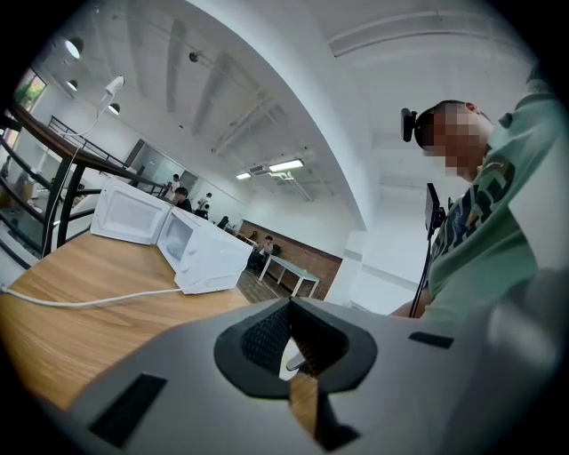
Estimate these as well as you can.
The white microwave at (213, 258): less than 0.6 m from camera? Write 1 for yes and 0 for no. 1
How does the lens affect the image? The wide-angle lens bends straight lines and leaves dark, rounded corners.
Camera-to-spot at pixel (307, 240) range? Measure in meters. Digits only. 3.73
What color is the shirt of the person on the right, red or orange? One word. Green
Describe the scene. A white microwave with its door open sits on a wooden table beside a black railing. A person in a light green shirt with a device on their head stands on the right, with dark gripper jaws in the foreground. Other people and a white table are visible in the background of a large white-walled room.
